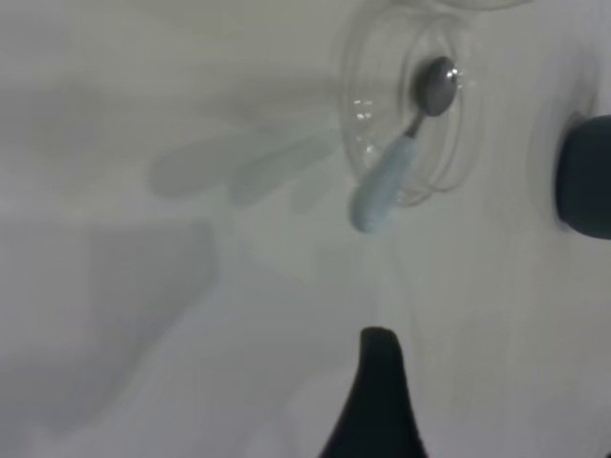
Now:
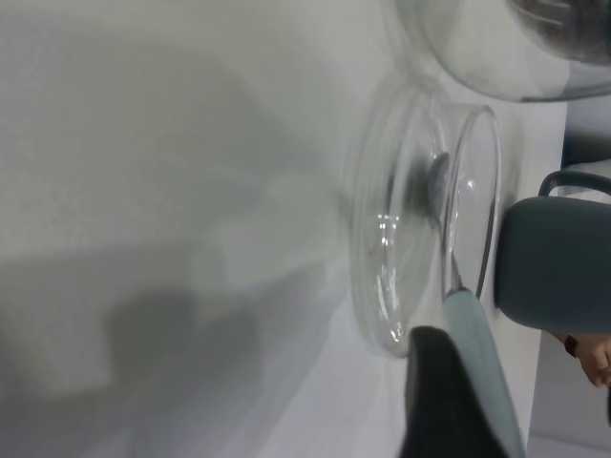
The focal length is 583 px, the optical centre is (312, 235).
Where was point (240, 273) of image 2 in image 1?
[257, 125]
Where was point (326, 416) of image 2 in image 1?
[340, 243]
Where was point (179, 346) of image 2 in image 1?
[218, 157]
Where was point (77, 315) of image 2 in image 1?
[158, 123]
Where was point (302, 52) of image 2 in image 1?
out of view
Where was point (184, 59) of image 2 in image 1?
out of view
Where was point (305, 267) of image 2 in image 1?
[312, 133]
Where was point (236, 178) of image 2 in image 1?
[251, 66]
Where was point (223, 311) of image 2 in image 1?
[247, 145]
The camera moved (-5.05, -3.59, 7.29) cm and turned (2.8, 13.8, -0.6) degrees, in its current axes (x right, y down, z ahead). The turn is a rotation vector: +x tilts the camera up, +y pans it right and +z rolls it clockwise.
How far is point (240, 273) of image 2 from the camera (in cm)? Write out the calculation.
Match in image 1: (257, 125)
Lens distortion: small
Without the rotation = (257, 125) rotated by (-2.8, -13.8, 0.6) degrees = (111, 148)
Shift in x = 111 - 240 = -129 px
Pixels from centre = 111 - 312 = -201 px
Depth = (focal length * move right - pixels from centre * move ahead) / shift = (583 * (-5.05) - (-201) * 7.29) / (-129) = (-2944.15 - (-1465.29)) / (-129) = -1478.86 / (-129) = 11.5 cm
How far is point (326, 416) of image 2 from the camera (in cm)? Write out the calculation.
Match in image 1: (340, 243)
Lens distortion: small
Without the rotation = (340, 243) rotated by (-2.8, -13.8, 0.6) degrees = (198, 272)
Shift in y = 272 - 416 = -144 px
Pixels from centre = 272 - 235 = 37 px
Depth = (focal length * move down - pixels from centre * move ahead) / shift = (583 * (-3.59) - 37 * 7.29) / (-144) = (-2092.97 - 269.73) / (-144) = -2362.7 / (-144) = 16.4 cm
